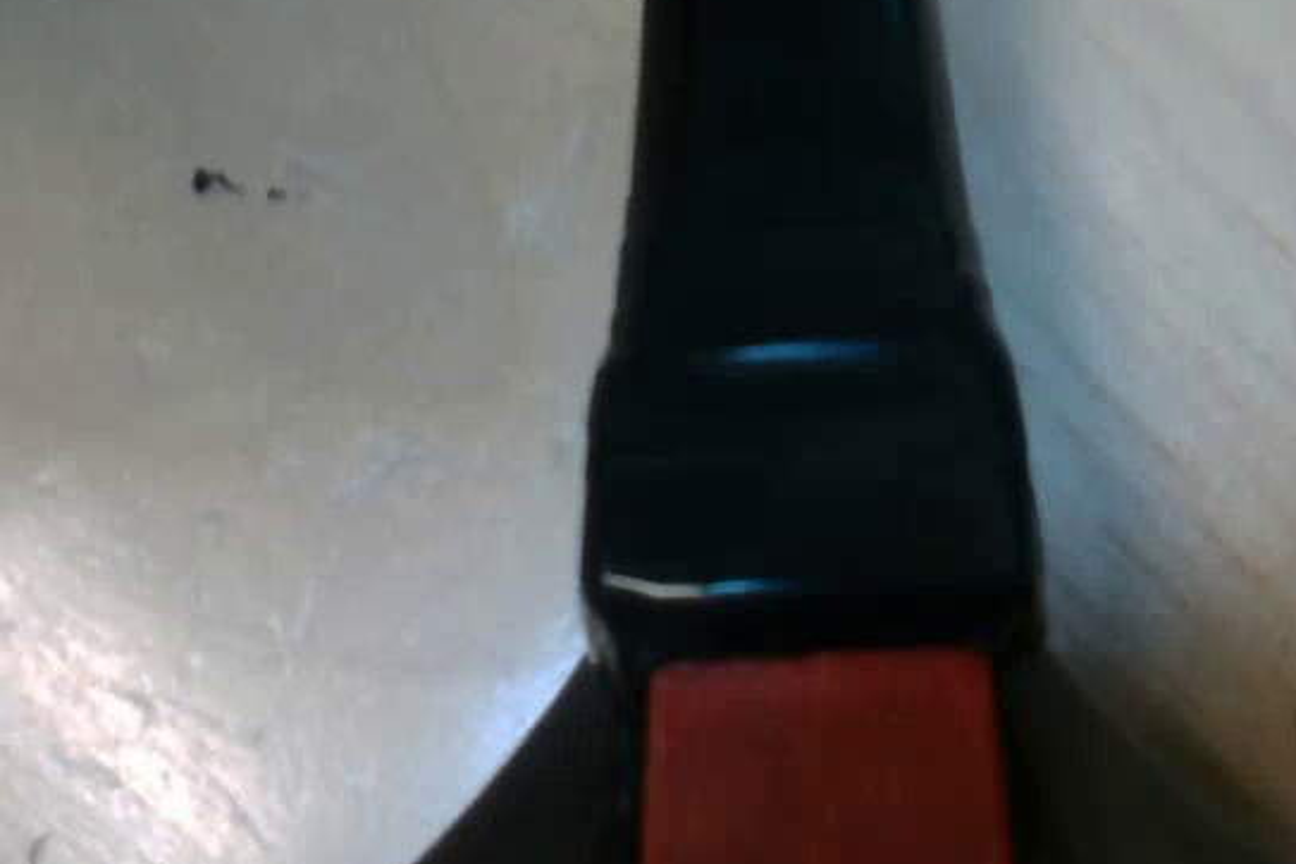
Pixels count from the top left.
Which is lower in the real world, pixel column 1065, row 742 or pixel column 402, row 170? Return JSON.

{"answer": "pixel column 402, row 170"}

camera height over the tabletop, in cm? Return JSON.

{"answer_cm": 13.3}

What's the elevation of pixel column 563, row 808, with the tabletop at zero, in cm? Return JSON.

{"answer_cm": 5.2}

